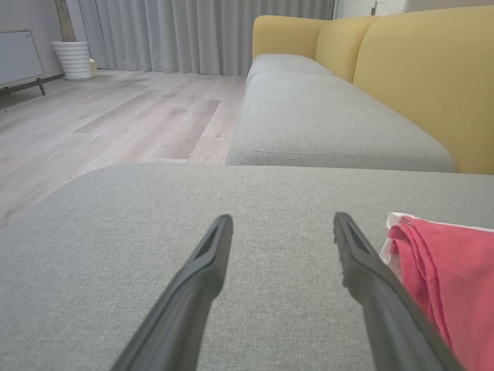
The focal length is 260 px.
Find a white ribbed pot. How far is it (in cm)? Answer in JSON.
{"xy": [73, 60], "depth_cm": 253.3}
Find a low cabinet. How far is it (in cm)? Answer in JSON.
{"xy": [6, 57], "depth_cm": 168.4}
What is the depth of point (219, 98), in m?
2.335
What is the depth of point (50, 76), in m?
2.473
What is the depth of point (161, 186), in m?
0.347
